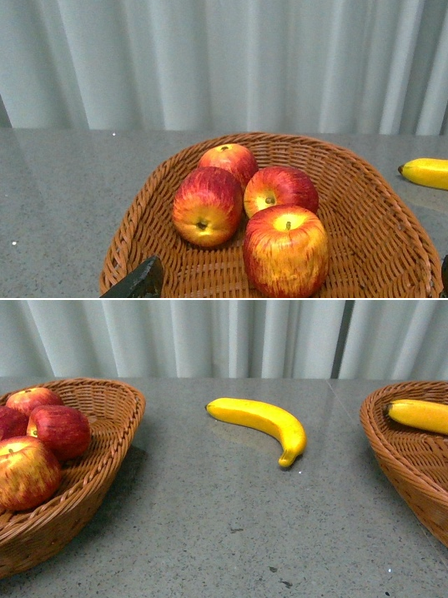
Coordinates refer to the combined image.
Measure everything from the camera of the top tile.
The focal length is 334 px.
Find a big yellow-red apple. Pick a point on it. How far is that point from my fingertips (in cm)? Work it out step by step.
Where the fingertips would meet: pixel (296, 261), depth ≈ 10.2 cm
Big yellow-red apple: pixel (285, 251), depth ≈ 23.7 cm
Forward = object depth − fingertip depth = 23.7 − 10.2 = 13.5 cm
Right of the fingertips ≈ 0.5 cm
Down from the fingertips ≈ 2.2 cm
Total distance = √(forward² + right² + down²) = √(13.5² + 0.5² + 2.2²) = 13.7 cm
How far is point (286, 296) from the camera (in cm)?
24.8
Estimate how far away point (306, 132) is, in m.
0.66
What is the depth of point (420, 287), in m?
0.21
